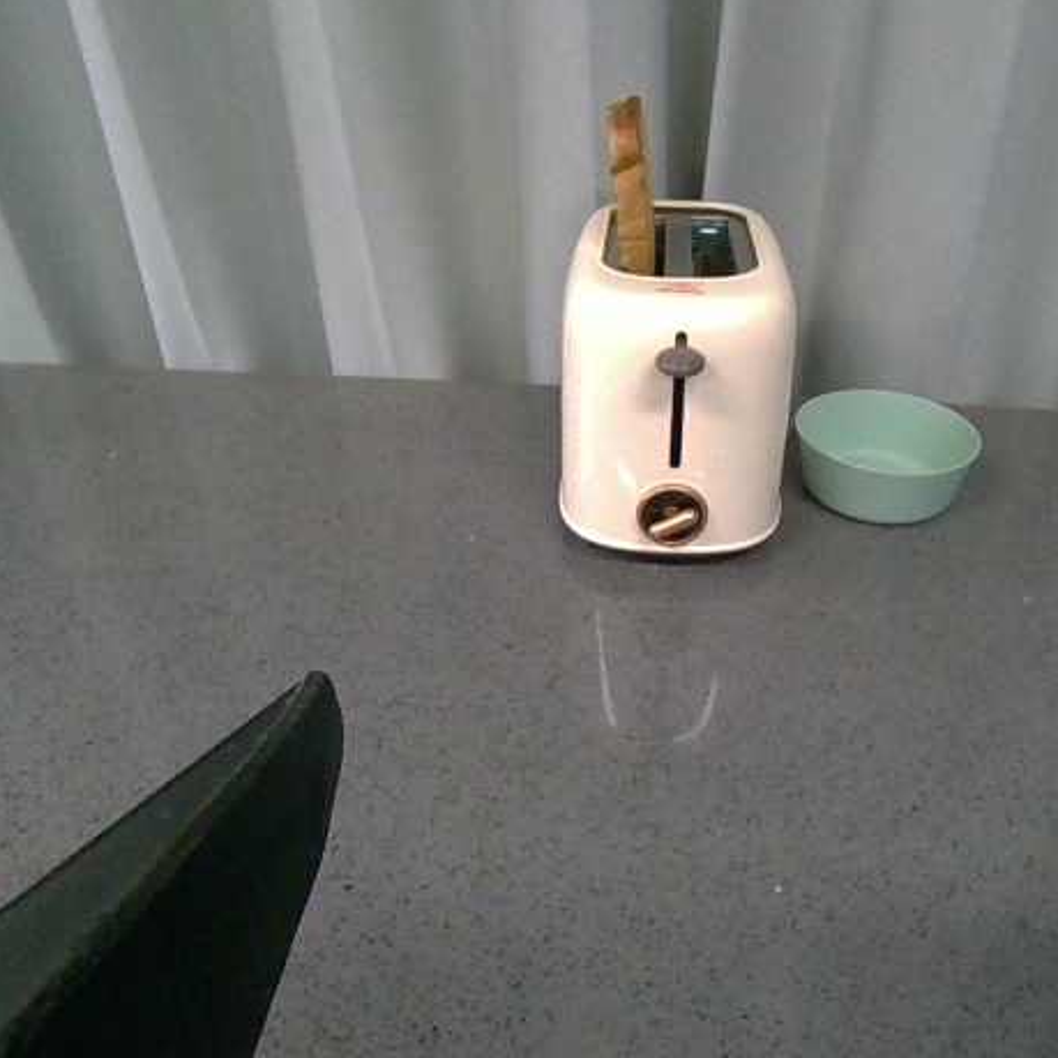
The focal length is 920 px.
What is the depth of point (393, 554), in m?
0.57
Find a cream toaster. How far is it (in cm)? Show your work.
Location: (676, 356)
Edges: (564, 375), (790, 381)
Size in pixels = √((790 - 564)² + (381 - 375)²) = 226 px
Actual size ≈ 12.3 cm
Depth = focal length · actual size / size in pixels = 920 · 12.3 / 226 = 50.1 cm
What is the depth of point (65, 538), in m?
0.58
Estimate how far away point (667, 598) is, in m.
0.53
